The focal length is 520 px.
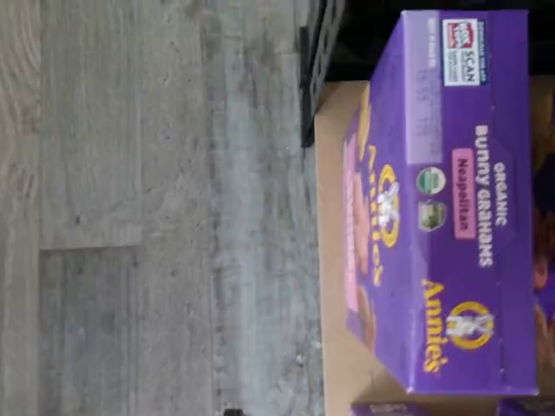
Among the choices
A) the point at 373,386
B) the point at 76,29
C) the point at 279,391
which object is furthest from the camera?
the point at 76,29

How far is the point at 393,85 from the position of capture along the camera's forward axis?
0.682ft

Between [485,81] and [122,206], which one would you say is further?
[122,206]

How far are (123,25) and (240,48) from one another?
107 millimetres

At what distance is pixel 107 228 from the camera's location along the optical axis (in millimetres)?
451

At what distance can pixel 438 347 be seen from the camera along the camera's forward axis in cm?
18.0

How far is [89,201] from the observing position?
0.454 metres

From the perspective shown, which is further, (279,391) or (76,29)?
(76,29)

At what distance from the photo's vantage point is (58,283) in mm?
443

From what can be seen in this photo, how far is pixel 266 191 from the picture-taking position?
46.3cm

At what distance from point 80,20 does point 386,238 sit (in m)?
0.386

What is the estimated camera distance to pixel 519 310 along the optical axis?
0.182 m

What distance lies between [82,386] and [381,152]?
33.7 centimetres

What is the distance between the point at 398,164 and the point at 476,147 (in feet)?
0.092

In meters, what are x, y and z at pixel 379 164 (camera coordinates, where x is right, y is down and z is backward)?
(0.042, -0.024, -0.233)

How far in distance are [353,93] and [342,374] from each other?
20.9 cm

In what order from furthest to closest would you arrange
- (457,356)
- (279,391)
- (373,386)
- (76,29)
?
(76,29) > (279,391) > (373,386) > (457,356)

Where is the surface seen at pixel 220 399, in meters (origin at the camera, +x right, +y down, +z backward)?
(-0.054, 0.152, -0.438)

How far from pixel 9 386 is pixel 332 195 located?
307mm

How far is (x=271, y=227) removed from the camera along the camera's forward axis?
459mm

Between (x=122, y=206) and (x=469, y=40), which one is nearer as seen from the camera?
(x=469, y=40)

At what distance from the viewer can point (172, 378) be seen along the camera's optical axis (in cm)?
43.8

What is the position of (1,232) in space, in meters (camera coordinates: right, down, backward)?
(-0.241, 0.013, -0.447)
